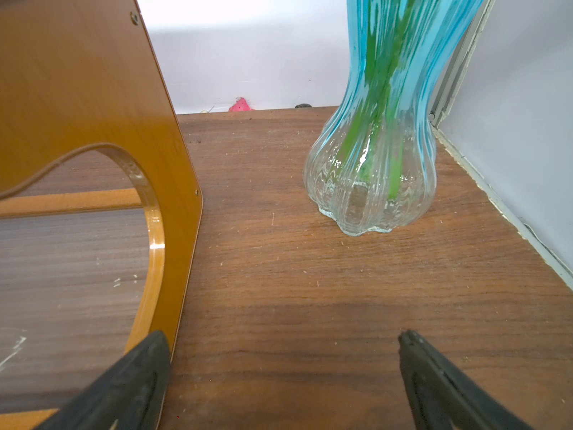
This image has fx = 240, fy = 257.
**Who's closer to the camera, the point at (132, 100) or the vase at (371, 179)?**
the point at (132, 100)

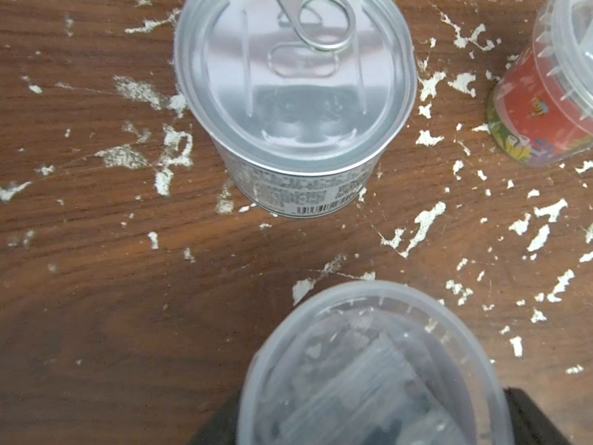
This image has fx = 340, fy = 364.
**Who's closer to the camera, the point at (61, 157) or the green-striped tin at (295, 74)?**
the green-striped tin at (295, 74)

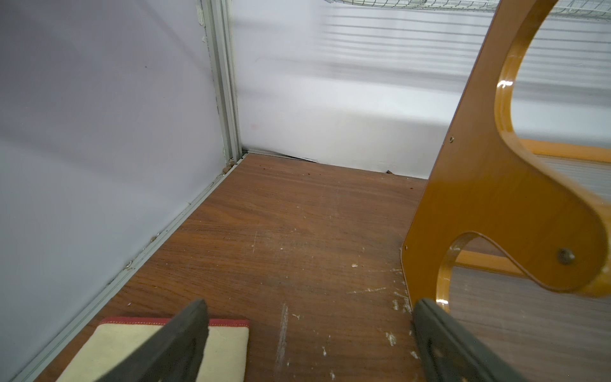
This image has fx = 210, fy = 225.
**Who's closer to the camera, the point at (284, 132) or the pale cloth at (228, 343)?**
the pale cloth at (228, 343)

